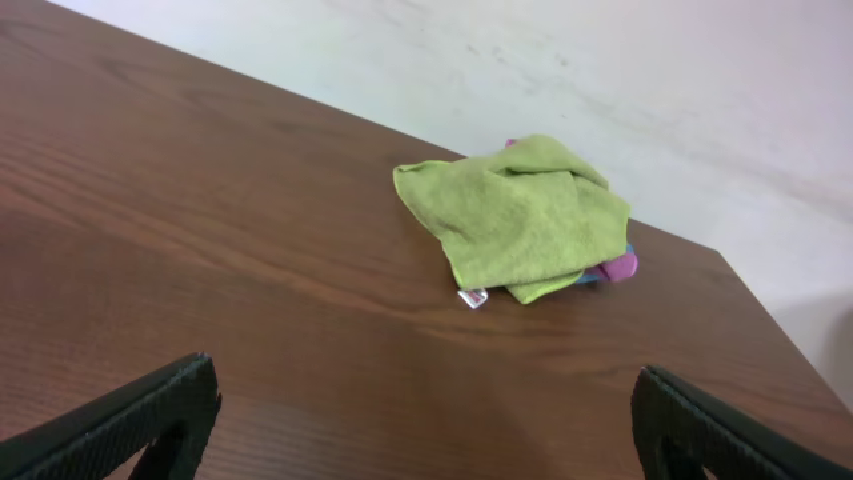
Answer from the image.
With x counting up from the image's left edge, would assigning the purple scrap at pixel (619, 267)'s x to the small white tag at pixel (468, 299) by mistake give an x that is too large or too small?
too large
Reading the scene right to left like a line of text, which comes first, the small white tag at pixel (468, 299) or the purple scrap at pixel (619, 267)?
the purple scrap
